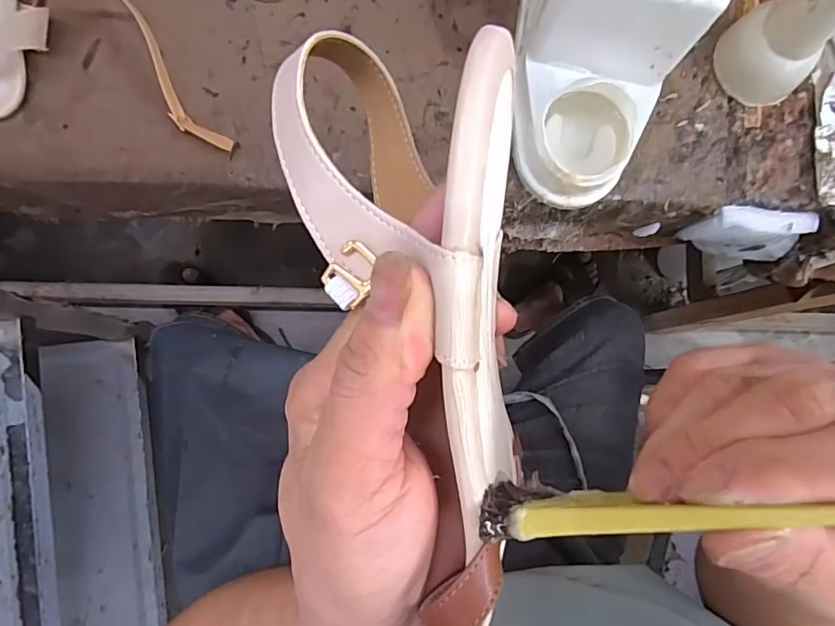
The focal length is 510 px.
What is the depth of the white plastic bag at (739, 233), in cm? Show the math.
Opposite edges: (687, 226), (812, 233)
Actual span ≈ 10.8 cm
Apparent span = √((812 − 687)² + (233 − 226)²) = 125 px
Distance = focal length × actual span ÷ apparent span = 510 × 10.8 ÷ 125 = 44.1 cm
